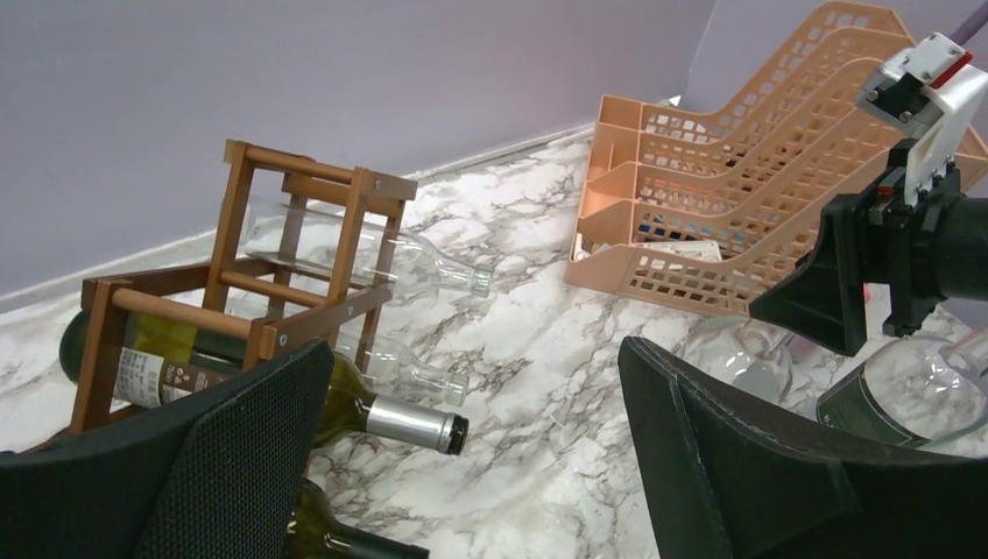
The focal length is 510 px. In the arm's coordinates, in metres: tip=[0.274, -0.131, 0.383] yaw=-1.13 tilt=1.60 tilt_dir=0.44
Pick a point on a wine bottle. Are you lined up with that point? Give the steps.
Wine bottle: pixel (320, 536)
Going straight down, the gripper lands: below the picture
Gap right in the picture ≈ -0.098 m
Gap up in the picture ≈ 0.022 m
Picture right, in the arm's axes = (cos(yaw), sin(yaw)) = (cos(-1.13), sin(-1.13)) = (0.427, -0.904)
Picture up, in the arm's axes = (-sin(yaw), cos(yaw)) = (0.904, 0.427)
Move = gap right × picture right + gap up × picture up = -0.098 × (0.427, -0.904) + 0.022 × (0.904, 0.427) = (-0.022, 0.098) m
New position = tip + move = (0.274, -0.131) + (-0.022, 0.098) = (0.252, -0.033) m
Distance to move = √((-0.022)² + 0.098²) = 0.100 m
Lined up (within 0.02 m)? 0.100 ≥ 0.02, so no
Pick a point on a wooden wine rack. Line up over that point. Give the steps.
Wooden wine rack: pixel (358, 189)
Going straight down, the gripper lands: below the picture
Gap right in the picture ≈ -0.091 m
Gap up in the picture ≈ 0.236 m
Picture right, in the arm's axes = (cos(yaw), sin(yaw)) = (cos(-1.13), sin(-1.13)) = (0.427, -0.904)
Picture up, in the arm's axes = (-sin(yaw), cos(yaw)) = (0.904, 0.427)
Move = gap right × picture right + gap up × picture up = -0.091 × (0.427, -0.904) + 0.236 × (0.904, 0.427) = (0.174, 0.183) m
New position = tip + move = (0.274, -0.131) + (0.174, 0.183) = (0.448, 0.052) m
Distance to move = √(0.174² + 0.183²) = 0.253 m
Lined up before moving (within 0.02 m)? 0.253 ≥ 0.02, so no
